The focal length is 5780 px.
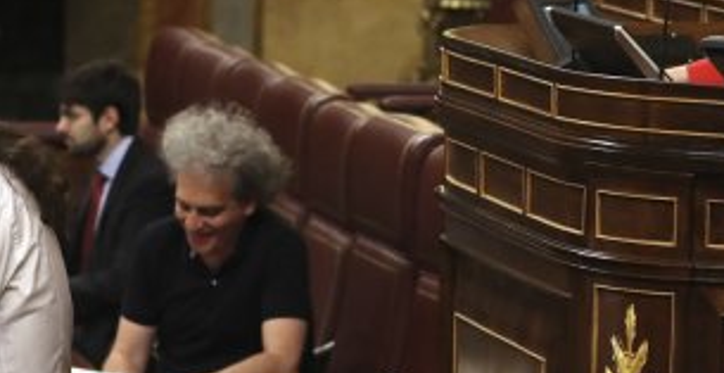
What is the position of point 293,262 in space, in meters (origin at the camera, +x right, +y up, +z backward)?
(-0.15, -0.16, -12.47)

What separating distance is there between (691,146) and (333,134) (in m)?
4.99

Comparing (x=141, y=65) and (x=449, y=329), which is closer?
(x=449, y=329)

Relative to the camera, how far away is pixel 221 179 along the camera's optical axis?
12.4 m

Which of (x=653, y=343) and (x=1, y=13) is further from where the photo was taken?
(x=1, y=13)

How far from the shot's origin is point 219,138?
1252 cm

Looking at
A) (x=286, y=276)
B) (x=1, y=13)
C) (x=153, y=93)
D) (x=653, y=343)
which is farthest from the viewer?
(x=1, y=13)

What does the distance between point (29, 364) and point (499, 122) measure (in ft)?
4.79

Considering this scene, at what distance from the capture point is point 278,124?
50.7 ft

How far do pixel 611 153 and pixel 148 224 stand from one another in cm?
460

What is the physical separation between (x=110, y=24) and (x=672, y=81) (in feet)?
48.0

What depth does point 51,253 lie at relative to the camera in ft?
29.9

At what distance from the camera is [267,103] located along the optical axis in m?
15.8

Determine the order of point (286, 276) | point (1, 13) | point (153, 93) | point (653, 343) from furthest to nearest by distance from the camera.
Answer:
point (1, 13), point (153, 93), point (286, 276), point (653, 343)

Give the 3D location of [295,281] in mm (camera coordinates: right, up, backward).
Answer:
(-143, -204, -12437)

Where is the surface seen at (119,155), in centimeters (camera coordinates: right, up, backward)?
(-63, 8, -1494)

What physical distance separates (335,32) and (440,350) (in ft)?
44.9

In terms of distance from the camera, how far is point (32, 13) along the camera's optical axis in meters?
23.7

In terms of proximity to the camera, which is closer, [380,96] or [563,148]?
[563,148]

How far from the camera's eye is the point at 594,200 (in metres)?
9.43

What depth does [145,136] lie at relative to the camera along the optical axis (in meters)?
18.7

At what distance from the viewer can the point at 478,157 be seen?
1052 cm

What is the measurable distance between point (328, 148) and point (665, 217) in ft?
16.3
